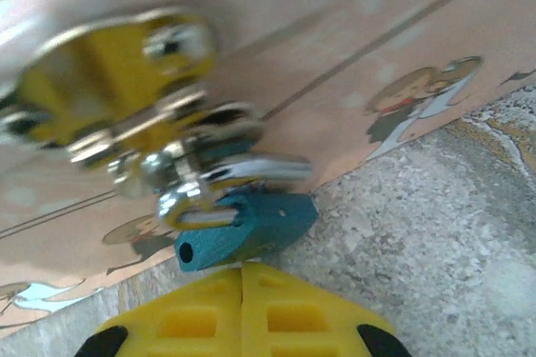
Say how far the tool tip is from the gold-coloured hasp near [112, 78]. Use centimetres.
approx. 6.7 cm
